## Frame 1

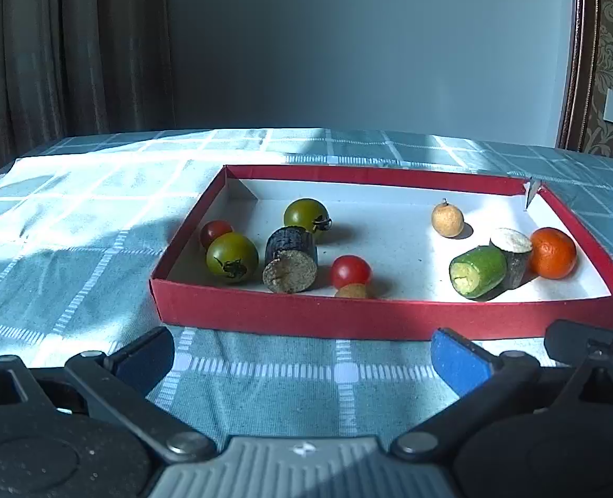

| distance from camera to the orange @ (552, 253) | 254 mm |
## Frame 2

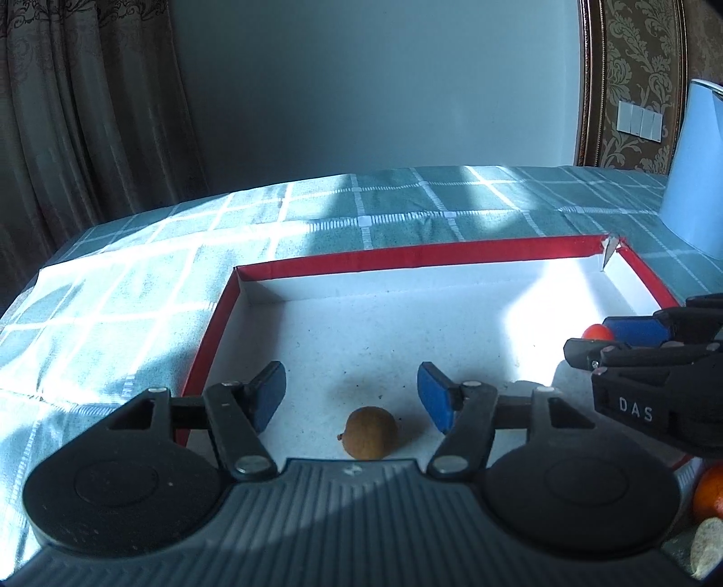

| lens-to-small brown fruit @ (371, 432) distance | 136 mm |
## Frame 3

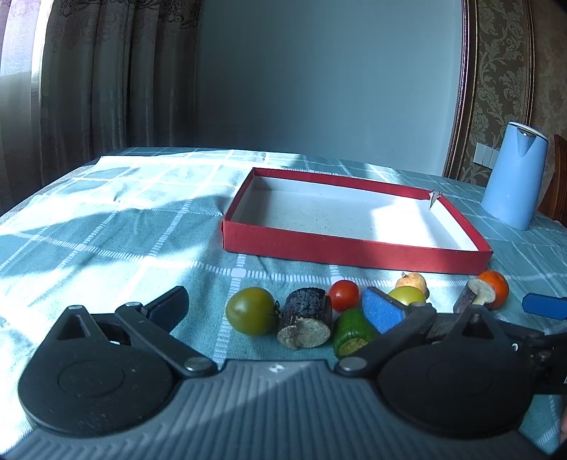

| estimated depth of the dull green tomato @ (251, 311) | 162 mm |
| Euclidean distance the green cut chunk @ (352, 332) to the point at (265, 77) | 1190 mm |
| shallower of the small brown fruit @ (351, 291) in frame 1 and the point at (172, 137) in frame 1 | The small brown fruit @ (351, 291) in frame 1 |
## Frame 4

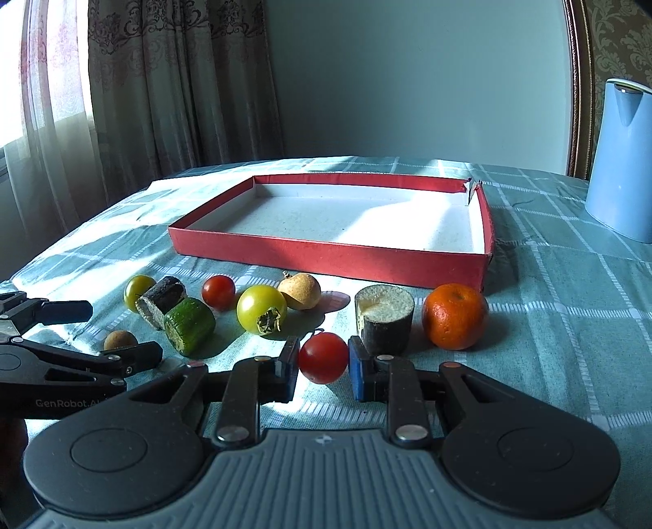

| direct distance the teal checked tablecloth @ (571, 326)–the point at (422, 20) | 1121 mm |
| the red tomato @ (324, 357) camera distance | 123 mm |
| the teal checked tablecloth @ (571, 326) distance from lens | 165 mm |
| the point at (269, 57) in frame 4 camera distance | 1139 mm |
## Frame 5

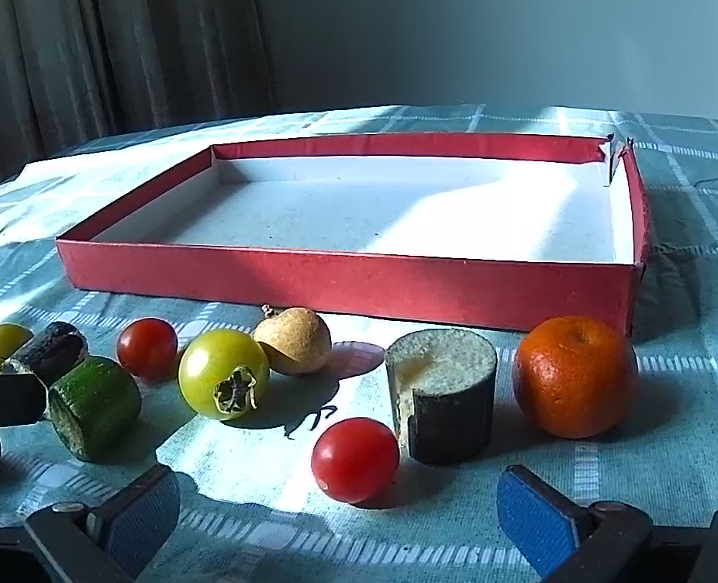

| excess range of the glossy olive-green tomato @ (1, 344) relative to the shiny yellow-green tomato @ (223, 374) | 35 mm |
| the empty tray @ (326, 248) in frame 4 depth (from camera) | 237 mm |
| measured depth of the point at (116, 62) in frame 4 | 675 mm |
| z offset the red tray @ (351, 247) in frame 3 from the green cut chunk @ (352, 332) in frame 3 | 89 mm |
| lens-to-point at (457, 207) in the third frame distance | 455 mm |
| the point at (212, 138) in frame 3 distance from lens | 1268 mm |
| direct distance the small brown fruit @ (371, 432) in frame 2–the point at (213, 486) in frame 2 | 95 mm |
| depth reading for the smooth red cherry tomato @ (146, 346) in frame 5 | 235 mm |
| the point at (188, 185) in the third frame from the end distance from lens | 403 mm |
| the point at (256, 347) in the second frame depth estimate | 216 mm |
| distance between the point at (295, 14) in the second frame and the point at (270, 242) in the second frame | 846 mm |
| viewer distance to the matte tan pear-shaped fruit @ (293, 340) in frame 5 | 218 mm |
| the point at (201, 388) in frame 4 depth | 78 mm |
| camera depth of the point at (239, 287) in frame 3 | 217 mm |
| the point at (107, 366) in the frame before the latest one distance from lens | 126 mm |
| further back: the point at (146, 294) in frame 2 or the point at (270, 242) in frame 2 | The point at (270, 242) in frame 2 |
